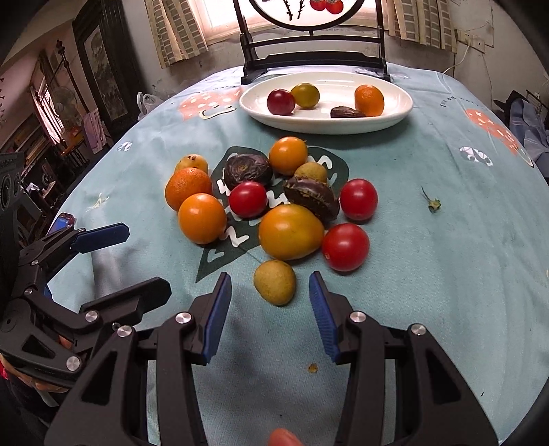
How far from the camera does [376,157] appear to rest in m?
0.189

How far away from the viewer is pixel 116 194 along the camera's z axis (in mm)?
249

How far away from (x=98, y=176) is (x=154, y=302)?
37.7 cm

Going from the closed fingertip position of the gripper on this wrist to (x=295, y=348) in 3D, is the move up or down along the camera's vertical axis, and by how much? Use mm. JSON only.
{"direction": "down", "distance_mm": 35}

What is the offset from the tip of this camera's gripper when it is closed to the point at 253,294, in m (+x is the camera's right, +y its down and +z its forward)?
(-0.013, 0.009, 0.002)

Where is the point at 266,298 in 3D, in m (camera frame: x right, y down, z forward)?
(-0.003, 0.043, 0.117)

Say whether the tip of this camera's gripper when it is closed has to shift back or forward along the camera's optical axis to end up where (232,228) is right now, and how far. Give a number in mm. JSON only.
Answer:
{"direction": "forward", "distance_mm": 39}

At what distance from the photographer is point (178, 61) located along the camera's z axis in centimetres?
83.7

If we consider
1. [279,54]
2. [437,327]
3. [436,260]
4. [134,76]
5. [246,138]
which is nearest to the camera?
[437,327]

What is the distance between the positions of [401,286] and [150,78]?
5.969 feet

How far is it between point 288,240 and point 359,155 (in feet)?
0.447

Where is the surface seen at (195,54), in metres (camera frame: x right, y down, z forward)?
(-0.435, -0.963, 0.851)

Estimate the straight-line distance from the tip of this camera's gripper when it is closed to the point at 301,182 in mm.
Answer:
66

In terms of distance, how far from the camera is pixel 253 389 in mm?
93

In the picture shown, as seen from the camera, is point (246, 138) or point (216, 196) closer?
point (216, 196)

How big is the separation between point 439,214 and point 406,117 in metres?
0.180

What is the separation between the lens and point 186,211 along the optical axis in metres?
0.148

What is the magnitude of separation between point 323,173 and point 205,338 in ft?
0.473

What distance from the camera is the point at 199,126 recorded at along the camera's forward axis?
0.312 m

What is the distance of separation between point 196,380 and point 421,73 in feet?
2.531

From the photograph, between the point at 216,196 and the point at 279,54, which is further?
the point at 279,54

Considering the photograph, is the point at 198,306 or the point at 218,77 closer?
the point at 198,306

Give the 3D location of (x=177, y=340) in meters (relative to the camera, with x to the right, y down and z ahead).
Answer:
(-0.034, 0.042, 0.062)

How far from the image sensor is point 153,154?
286mm

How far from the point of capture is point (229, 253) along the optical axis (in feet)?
0.506

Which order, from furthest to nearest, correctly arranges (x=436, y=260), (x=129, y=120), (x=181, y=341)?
1. (x=129, y=120)
2. (x=436, y=260)
3. (x=181, y=341)

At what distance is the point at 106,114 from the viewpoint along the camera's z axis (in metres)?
1.207
